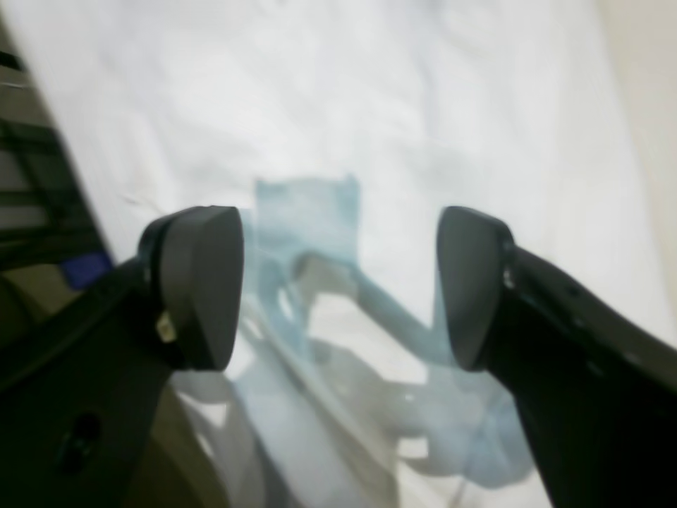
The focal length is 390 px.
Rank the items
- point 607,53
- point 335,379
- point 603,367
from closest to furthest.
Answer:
point 603,367
point 607,53
point 335,379

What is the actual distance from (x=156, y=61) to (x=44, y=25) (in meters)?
0.055

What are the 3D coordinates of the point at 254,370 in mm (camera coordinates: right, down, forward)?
(-36, 51, 172)

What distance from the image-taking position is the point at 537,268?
7.5 cm

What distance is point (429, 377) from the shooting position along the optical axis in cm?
15.6

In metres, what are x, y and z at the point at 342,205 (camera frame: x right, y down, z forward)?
(0.002, -0.019, 0.151)

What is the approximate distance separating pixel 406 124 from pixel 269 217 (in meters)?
0.064

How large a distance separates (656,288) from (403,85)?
114 mm

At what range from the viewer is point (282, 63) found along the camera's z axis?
0.145 meters

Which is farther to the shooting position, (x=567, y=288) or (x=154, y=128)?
(x=154, y=128)

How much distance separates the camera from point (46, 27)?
6.52 inches

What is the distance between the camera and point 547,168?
0.130 meters

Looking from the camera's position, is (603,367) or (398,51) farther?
(398,51)

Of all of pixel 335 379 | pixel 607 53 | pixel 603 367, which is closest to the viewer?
pixel 603 367

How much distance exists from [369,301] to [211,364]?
7.8 centimetres

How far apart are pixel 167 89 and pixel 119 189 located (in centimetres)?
4.7

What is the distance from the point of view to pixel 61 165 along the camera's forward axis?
19.3cm

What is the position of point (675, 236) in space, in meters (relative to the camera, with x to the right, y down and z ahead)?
(0.114, -0.006, 0.124)

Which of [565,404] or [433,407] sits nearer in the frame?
[565,404]

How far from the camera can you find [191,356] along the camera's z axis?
0.284 ft

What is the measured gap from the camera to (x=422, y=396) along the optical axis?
15.8cm

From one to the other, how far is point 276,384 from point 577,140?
15.1 centimetres

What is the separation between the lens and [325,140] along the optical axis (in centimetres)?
14.7
